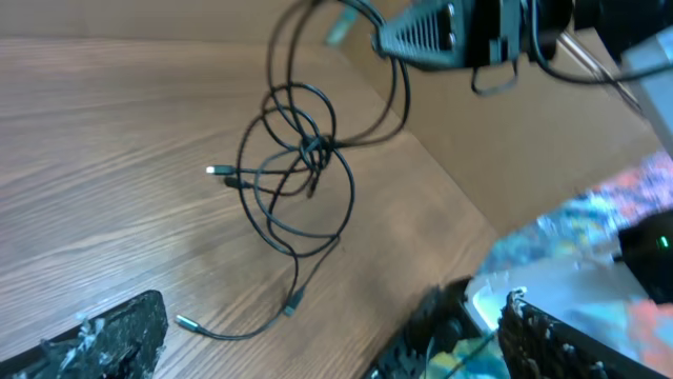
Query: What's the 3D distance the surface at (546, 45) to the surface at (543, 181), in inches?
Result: 27.3 in.
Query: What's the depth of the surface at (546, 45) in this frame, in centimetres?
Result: 31.8 cm.
